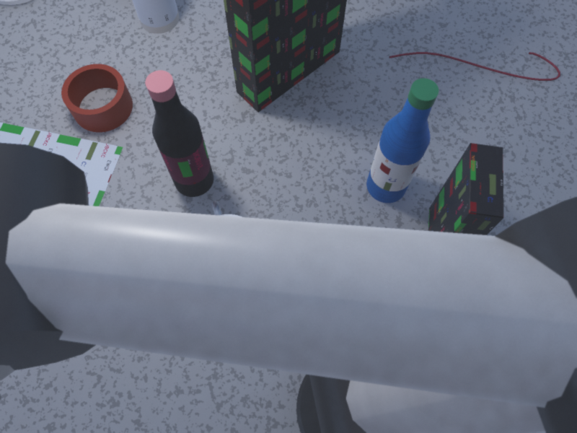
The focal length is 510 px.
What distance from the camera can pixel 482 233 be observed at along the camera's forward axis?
0.59m

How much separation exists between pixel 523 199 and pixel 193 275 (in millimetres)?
639

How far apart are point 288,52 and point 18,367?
559 mm

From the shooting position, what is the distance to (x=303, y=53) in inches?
30.90

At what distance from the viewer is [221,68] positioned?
85.3cm

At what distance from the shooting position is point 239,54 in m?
0.73

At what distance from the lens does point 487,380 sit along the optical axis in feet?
0.78

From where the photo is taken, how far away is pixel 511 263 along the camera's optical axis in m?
0.24

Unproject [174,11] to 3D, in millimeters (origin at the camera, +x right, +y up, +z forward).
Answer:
(-193, 348, 867)

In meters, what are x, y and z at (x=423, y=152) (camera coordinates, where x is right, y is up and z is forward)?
(0.167, 0.079, 0.635)

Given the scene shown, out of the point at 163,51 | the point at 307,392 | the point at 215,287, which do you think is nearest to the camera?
the point at 215,287

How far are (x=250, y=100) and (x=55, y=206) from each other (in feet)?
1.73

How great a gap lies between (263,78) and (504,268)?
580 mm

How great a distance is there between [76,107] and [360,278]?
2.140 ft

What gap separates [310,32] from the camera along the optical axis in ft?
2.48

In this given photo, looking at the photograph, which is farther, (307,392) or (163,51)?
(163,51)

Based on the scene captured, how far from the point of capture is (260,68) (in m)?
0.73

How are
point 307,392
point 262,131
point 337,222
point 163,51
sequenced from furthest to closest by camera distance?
point 163,51 > point 262,131 > point 337,222 > point 307,392

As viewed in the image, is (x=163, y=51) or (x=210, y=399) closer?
(x=210, y=399)

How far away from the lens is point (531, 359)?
0.23 metres

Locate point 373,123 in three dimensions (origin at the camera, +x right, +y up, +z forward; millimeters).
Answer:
(135, 147, 811)

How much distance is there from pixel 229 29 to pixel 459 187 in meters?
0.37

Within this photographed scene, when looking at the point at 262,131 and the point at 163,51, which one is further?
the point at 163,51
